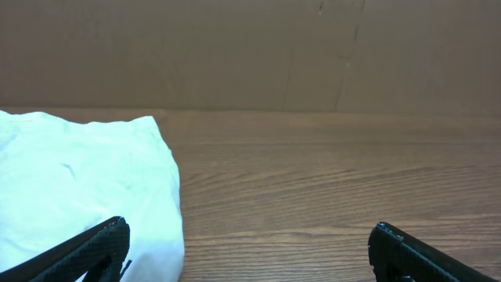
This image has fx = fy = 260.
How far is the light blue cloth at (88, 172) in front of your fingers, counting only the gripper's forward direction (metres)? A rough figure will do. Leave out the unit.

0.15

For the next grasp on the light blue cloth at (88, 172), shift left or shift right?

left

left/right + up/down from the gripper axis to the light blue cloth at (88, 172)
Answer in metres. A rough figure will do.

left 0.17, then down 0.07

